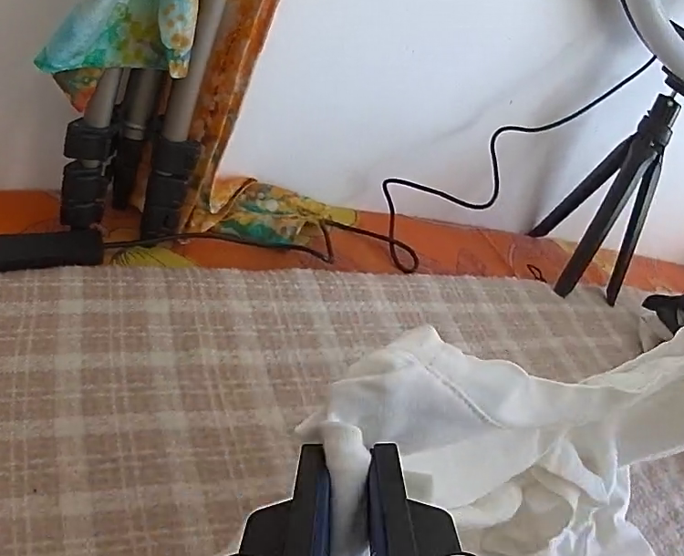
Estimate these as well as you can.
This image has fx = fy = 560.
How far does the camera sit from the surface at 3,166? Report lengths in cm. 31.5 cm.
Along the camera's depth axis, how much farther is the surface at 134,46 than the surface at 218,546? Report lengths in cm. 4.2 cm.
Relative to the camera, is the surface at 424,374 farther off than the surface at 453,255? No.
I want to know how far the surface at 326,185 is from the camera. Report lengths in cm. 42.8 cm.
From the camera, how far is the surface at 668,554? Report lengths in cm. 27.2 cm.
